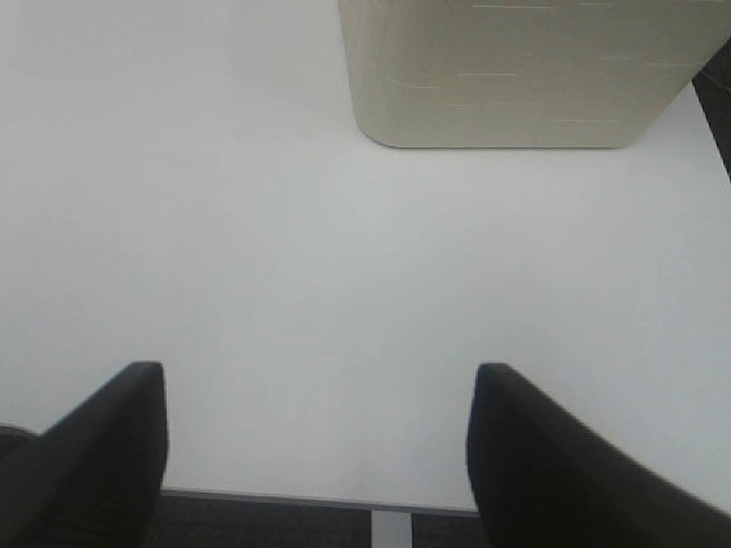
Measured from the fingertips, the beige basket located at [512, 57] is 25.6cm away.
